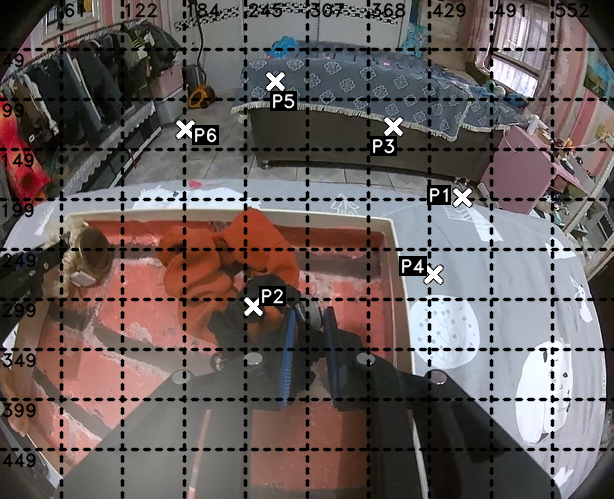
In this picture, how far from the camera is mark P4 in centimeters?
16.2
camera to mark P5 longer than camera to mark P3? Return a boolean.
false
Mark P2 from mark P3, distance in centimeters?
138.5
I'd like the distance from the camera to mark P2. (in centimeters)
11.4
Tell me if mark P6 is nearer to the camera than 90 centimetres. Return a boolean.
false
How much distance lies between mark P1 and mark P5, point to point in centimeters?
143.6
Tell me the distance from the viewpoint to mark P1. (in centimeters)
140.8
